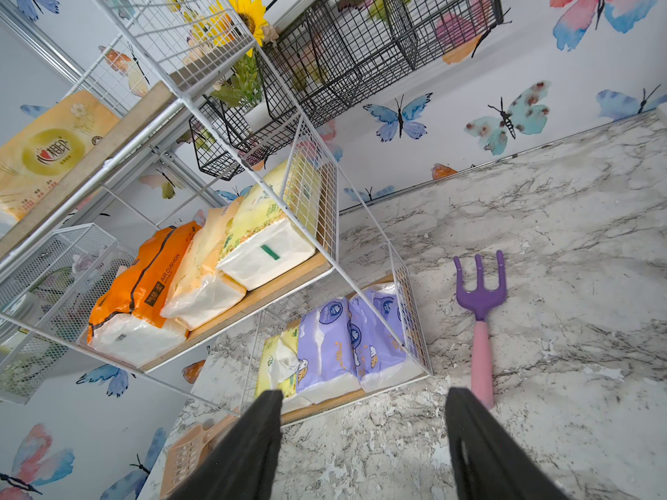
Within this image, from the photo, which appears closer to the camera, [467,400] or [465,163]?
[467,400]

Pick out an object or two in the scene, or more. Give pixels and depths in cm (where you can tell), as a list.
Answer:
- white wire shelf (141, 121)
- purple-and-pink garden fork (480, 319): 38.2 cm

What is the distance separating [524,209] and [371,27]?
39.5 cm

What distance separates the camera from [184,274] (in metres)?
0.328

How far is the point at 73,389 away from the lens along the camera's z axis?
2.065 feet

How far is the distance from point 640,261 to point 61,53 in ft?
3.682

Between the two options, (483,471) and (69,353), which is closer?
(483,471)

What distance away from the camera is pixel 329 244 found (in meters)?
0.268

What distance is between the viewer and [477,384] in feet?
1.089

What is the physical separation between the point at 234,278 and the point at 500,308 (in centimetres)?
35.8

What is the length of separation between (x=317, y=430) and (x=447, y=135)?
582 millimetres

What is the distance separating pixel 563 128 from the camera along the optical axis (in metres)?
0.496

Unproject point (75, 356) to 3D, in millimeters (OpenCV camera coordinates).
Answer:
(-543, 209, 643)

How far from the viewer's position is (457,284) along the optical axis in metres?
0.439

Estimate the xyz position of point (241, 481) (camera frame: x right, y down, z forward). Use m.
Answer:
(-0.021, 0.051, 0.068)

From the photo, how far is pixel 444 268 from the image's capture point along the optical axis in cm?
48.3

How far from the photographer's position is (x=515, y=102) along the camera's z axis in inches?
19.60

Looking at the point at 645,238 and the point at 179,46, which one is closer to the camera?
the point at 645,238
